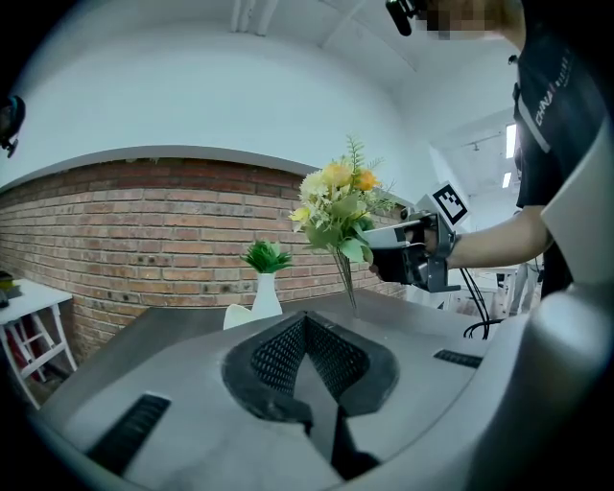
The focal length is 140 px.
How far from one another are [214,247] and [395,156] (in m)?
1.451

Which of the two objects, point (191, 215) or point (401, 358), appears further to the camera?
point (191, 215)

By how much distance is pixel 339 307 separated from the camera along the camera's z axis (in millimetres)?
642

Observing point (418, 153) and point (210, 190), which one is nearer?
point (210, 190)

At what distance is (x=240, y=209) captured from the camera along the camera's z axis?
0.634 meters

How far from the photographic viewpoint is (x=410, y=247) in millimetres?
183

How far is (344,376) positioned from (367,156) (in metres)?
1.087

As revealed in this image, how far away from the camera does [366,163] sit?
0.835 meters

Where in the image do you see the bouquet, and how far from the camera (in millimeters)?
[336, 207], 165 millimeters

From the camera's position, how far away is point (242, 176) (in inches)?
25.01

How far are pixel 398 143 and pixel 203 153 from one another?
5.006ft

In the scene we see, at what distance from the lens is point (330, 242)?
18.4cm

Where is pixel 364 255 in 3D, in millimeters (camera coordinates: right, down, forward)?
(73, 15, 177)

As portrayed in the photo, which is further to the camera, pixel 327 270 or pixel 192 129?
pixel 327 270

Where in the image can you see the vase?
(237,314)

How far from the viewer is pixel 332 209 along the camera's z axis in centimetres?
16.6

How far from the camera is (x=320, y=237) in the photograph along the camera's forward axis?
18.2cm

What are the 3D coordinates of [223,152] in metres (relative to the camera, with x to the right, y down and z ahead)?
(-0.354, -0.384, 0.503)

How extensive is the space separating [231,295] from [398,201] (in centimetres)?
132.8
